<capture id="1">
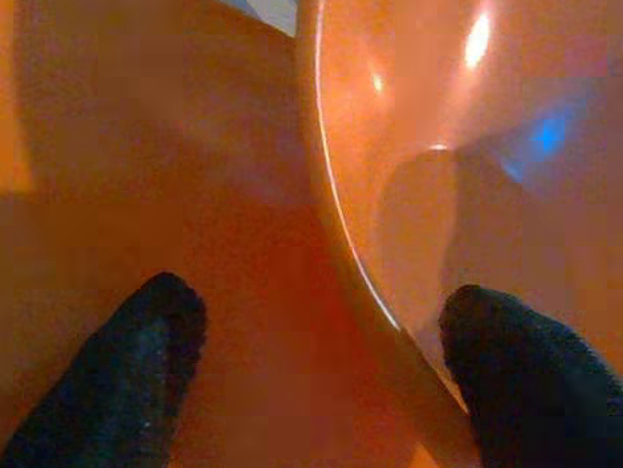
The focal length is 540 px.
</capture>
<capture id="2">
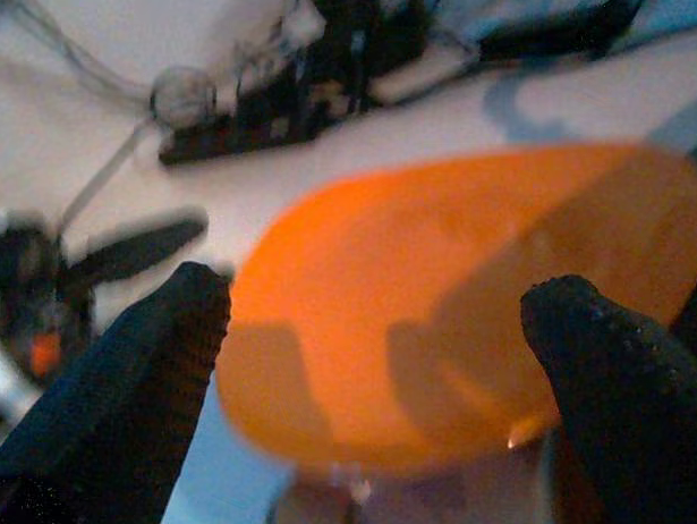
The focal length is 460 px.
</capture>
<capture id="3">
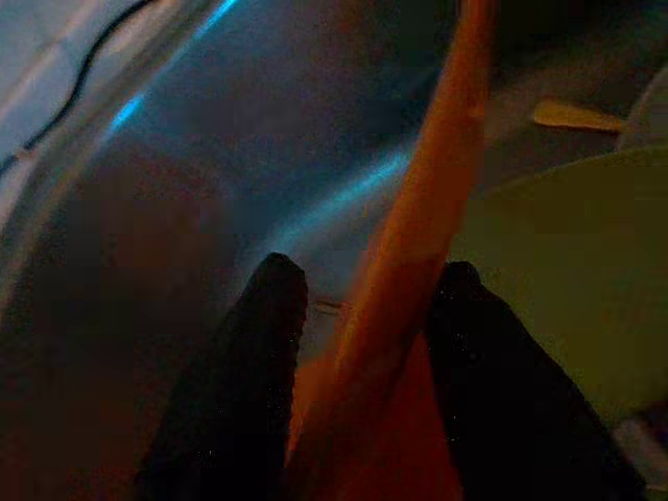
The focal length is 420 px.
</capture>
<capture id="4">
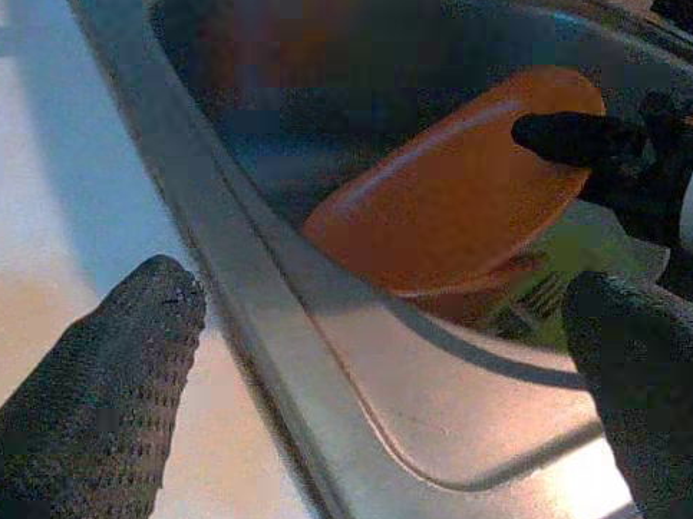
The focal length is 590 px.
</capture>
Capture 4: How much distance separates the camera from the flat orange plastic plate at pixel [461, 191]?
351 millimetres

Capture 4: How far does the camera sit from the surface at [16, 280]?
153 millimetres

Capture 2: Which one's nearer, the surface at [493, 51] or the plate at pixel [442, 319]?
the plate at pixel [442, 319]

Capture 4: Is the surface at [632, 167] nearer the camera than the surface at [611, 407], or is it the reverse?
the surface at [611, 407]

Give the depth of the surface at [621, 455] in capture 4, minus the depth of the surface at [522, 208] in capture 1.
-96 millimetres

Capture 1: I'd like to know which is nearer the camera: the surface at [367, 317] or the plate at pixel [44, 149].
the surface at [367, 317]

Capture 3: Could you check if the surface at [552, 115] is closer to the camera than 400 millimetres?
yep

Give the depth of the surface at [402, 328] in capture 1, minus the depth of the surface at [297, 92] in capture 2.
-411 millimetres

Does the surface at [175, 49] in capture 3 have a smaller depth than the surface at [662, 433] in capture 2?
nope

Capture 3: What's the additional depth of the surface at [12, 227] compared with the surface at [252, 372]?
174 millimetres

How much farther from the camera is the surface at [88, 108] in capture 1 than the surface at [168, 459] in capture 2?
46 millimetres

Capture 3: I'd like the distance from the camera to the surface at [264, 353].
68 millimetres

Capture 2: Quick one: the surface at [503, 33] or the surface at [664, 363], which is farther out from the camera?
the surface at [503, 33]

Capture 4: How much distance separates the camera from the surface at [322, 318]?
169 millimetres

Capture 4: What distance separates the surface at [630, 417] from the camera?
85 millimetres

